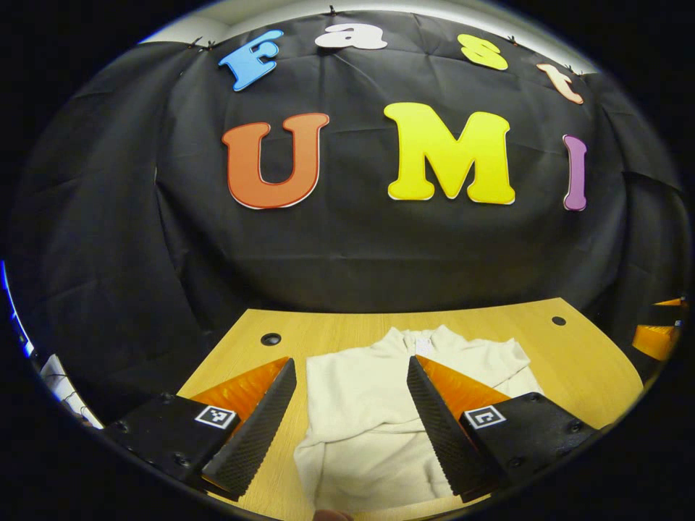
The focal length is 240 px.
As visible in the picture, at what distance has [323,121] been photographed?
0.495m

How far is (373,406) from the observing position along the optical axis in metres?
0.330

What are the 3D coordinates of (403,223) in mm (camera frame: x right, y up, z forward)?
(136, 102, 546)

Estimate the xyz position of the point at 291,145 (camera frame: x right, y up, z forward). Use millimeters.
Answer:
(-151, 345, 529)

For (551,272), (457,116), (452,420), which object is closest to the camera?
(452,420)

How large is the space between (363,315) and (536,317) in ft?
1.792

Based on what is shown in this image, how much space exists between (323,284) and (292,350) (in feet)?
0.732

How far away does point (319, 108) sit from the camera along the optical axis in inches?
19.18

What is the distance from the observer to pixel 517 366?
1.110 ft

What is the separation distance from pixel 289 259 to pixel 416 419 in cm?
52.7

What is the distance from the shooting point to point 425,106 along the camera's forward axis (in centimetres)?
43.7

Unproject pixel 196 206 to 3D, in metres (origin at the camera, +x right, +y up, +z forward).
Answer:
(-0.464, 0.189, 0.584)

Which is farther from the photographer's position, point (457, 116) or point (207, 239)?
point (207, 239)

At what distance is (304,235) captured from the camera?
0.596m

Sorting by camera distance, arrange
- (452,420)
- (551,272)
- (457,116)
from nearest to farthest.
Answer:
(452,420) < (457,116) < (551,272)

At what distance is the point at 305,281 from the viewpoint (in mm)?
641

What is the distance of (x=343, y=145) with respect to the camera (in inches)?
19.90

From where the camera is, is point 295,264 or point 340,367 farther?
point 295,264

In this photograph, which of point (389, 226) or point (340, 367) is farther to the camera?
point (389, 226)

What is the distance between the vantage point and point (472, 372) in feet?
1.176

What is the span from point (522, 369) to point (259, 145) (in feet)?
2.930

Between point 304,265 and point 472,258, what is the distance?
45.6 centimetres

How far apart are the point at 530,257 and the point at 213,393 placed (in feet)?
2.480
